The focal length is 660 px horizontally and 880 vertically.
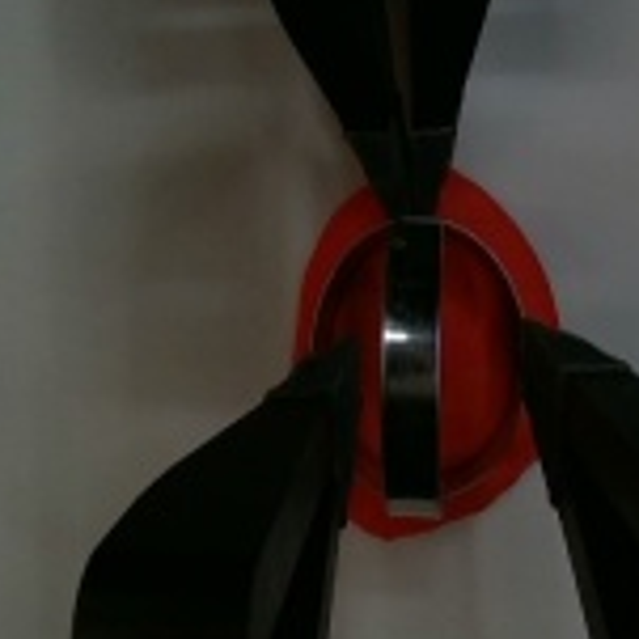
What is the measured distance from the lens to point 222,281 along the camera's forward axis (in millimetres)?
219

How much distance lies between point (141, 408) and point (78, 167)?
0.064 meters

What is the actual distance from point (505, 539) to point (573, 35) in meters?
0.119

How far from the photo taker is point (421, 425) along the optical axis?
0.144 metres

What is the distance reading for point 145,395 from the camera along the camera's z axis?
21.9 cm

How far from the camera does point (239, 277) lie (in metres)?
0.218

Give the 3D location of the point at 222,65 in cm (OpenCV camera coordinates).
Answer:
(-3.2, -6.3, 22.2)

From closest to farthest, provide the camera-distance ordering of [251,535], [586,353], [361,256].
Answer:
[251,535]
[586,353]
[361,256]

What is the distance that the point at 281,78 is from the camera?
8.62 inches

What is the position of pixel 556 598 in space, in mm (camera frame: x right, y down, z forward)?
(73, 65, 199)

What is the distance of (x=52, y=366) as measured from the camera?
0.747ft

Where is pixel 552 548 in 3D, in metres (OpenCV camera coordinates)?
(0.071, 0.053, 0.198)

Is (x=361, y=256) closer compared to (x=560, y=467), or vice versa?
(x=560, y=467)

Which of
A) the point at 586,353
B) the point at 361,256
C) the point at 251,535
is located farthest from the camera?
the point at 361,256

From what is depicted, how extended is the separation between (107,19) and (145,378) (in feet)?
0.299

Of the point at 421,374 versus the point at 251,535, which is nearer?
the point at 251,535

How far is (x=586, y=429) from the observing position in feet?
0.339

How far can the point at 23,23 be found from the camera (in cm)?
23.3

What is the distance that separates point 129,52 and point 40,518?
0.117m

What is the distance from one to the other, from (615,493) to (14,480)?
0.198m

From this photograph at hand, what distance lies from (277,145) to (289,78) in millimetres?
18

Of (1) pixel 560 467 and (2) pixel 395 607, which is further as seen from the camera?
(2) pixel 395 607

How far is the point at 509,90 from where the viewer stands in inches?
7.86
